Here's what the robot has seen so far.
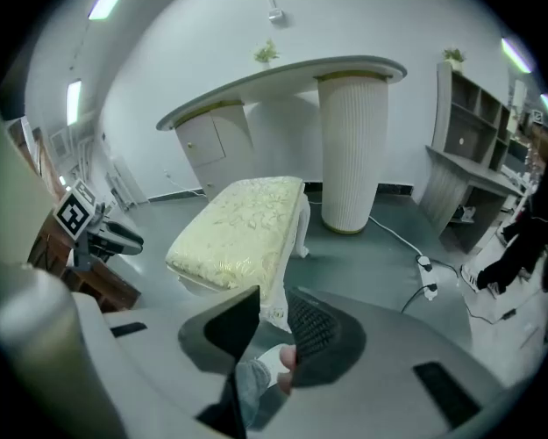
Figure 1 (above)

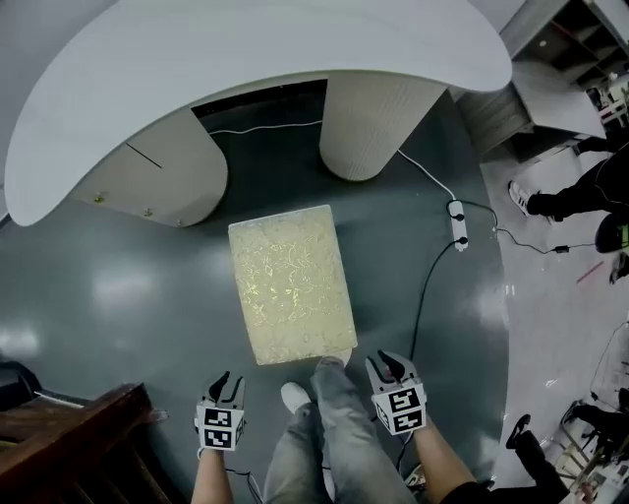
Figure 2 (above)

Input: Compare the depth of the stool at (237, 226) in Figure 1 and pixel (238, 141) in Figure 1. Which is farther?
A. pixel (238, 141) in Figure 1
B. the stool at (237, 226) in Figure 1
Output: A
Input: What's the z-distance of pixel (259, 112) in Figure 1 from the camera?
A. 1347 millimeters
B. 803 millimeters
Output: B
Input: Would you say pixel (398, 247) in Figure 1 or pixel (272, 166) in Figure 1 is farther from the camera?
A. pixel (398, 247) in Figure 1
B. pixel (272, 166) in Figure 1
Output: B
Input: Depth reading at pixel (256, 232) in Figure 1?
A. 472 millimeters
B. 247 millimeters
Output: B
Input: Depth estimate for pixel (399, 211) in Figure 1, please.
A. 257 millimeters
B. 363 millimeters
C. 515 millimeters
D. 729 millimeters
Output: D
